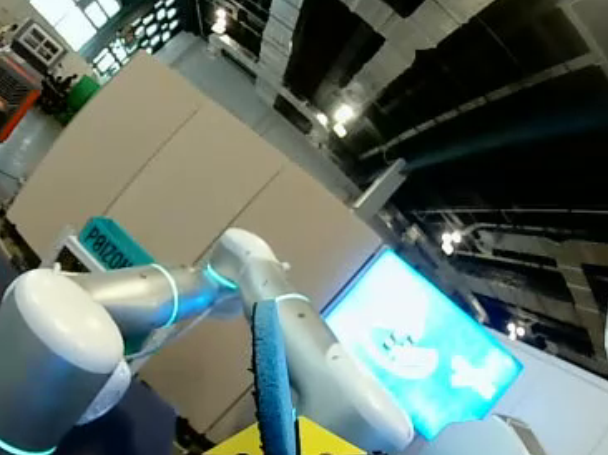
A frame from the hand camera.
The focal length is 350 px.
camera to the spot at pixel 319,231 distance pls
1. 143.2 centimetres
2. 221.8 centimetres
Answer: 2.
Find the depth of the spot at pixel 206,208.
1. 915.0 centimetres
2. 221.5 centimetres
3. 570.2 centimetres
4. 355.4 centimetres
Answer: 2.
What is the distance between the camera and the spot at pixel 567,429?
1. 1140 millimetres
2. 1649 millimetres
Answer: 2.
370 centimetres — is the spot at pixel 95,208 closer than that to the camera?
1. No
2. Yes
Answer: 2.
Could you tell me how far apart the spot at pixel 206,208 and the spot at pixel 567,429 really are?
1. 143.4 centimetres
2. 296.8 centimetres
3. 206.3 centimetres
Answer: 2.
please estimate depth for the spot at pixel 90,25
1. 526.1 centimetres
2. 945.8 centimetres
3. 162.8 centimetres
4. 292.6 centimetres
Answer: 1.
